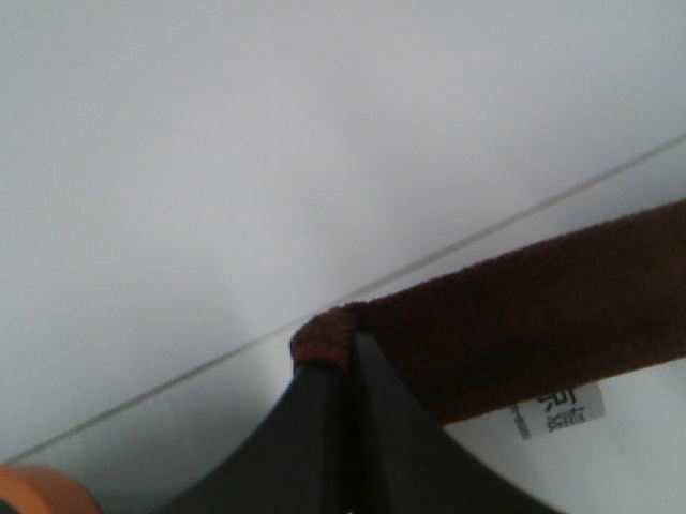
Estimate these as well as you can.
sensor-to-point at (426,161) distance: 441 mm
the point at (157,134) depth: 523 mm
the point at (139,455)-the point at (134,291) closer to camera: the point at (139,455)
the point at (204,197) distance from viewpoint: 475 mm
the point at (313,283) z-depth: 415 mm
